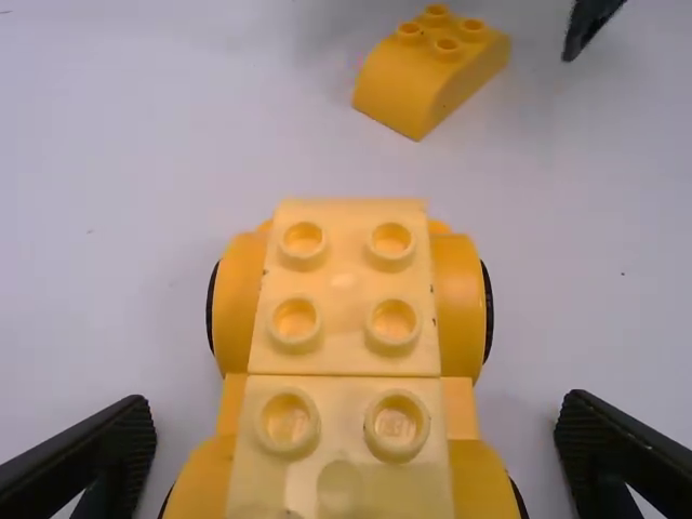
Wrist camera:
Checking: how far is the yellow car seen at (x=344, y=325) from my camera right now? 2.8 in
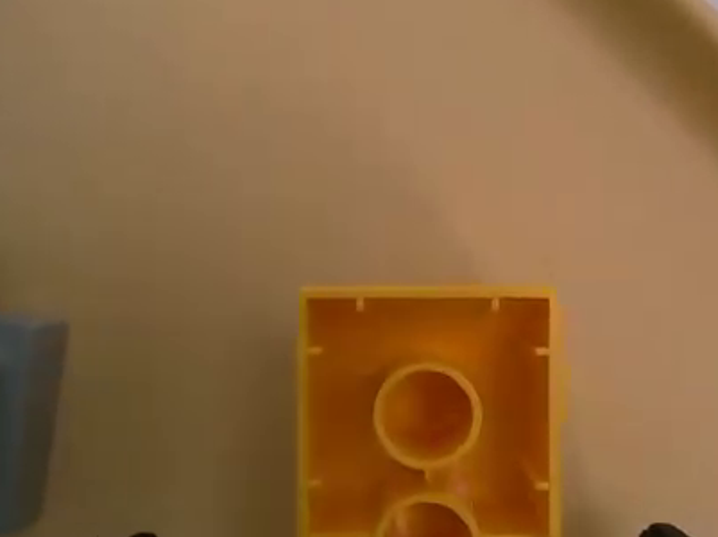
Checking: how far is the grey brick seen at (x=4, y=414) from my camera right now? 4.2 in
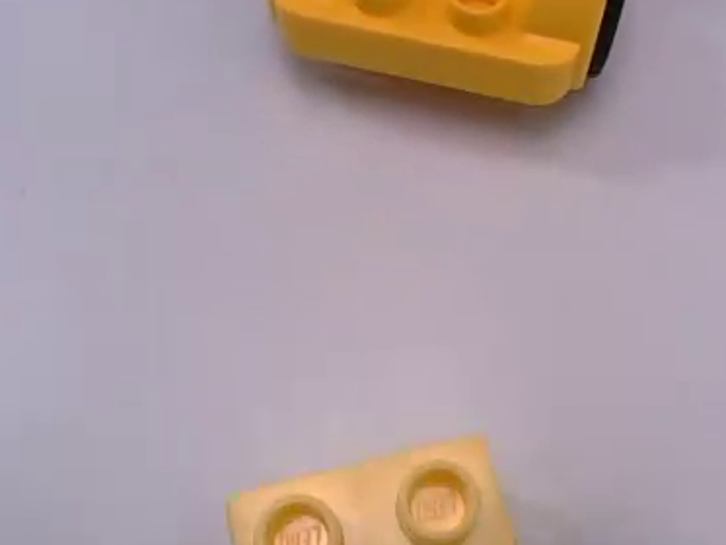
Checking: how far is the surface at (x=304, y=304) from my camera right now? 4.8 in
